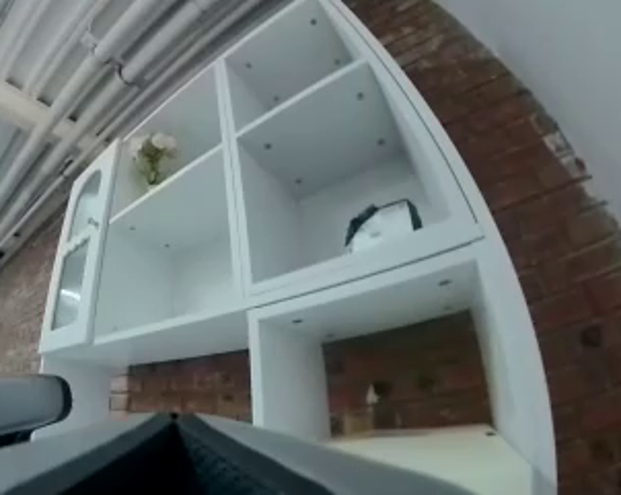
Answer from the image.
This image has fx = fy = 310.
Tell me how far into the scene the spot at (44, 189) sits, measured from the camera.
About 1643 millimetres.

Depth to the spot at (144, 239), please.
About 773 millimetres.

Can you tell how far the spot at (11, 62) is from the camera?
About 1122 millimetres.

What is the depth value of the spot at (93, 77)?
About 1152 millimetres.

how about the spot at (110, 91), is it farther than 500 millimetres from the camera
Yes.

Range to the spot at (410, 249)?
About 348 millimetres.

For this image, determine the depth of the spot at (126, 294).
About 660 millimetres.

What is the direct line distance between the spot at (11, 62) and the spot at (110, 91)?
About 843 millimetres.

